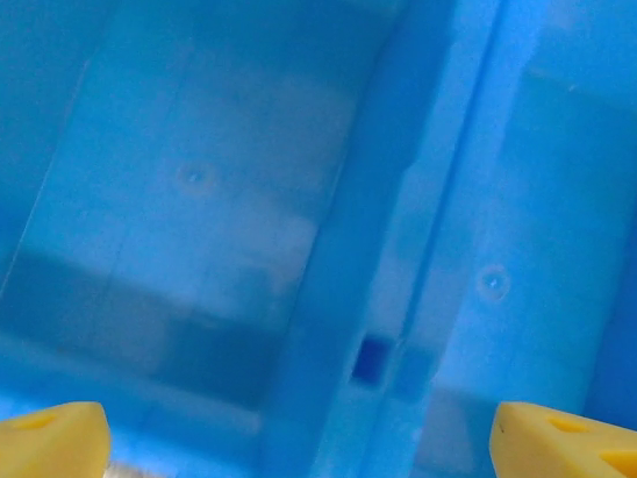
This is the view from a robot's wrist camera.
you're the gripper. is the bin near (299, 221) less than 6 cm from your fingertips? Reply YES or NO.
NO

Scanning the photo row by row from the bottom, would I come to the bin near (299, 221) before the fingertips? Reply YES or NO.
NO

